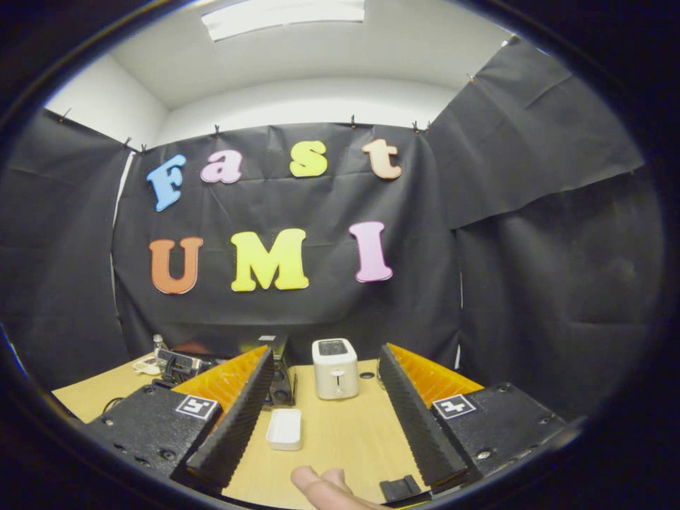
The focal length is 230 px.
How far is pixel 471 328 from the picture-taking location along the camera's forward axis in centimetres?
95.4

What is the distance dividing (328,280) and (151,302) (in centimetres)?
90.7

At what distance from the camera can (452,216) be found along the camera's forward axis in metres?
1.082

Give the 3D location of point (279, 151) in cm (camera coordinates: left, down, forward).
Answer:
(31.3, -63.4, 109.4)

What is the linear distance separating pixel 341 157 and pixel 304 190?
0.303 m

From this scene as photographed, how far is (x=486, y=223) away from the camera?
0.845 meters

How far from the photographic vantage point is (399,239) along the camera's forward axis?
109.2cm

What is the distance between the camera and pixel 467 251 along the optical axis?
3.294 ft

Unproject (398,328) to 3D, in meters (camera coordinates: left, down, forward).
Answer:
(-0.291, 0.401, 1.043)

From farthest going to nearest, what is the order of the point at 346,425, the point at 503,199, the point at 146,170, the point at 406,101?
the point at 406,101, the point at 146,170, the point at 503,199, the point at 346,425

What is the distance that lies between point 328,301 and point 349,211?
49.2 centimetres

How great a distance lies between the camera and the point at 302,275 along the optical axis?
1027mm

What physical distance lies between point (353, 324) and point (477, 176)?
953mm

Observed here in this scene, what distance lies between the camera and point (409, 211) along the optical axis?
1.110 meters

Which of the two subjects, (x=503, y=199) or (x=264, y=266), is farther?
(x=264, y=266)

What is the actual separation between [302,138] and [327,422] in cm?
141.5

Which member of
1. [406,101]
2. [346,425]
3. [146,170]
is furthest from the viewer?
[406,101]

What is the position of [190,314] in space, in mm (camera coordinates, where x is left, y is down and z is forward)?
(699, 318, 886)

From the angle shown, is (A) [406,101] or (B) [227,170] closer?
(B) [227,170]

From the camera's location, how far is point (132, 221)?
85.4 centimetres

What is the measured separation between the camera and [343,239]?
1.079m

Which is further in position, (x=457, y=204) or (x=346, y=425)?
(x=457, y=204)

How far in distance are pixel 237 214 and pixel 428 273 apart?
3.247ft
